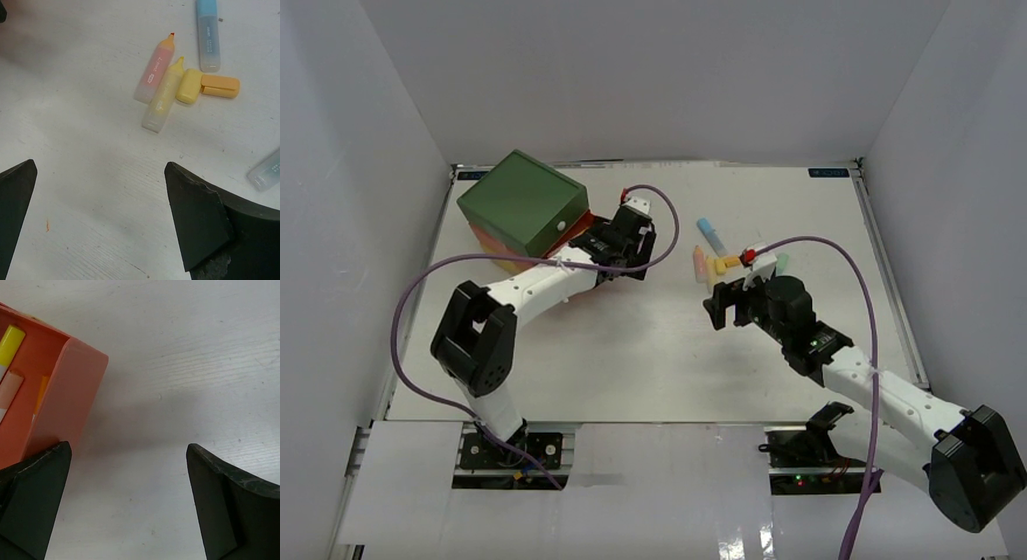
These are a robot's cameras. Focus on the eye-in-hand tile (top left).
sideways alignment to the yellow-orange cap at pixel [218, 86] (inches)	5 to the right
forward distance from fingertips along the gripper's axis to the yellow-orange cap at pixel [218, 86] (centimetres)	14
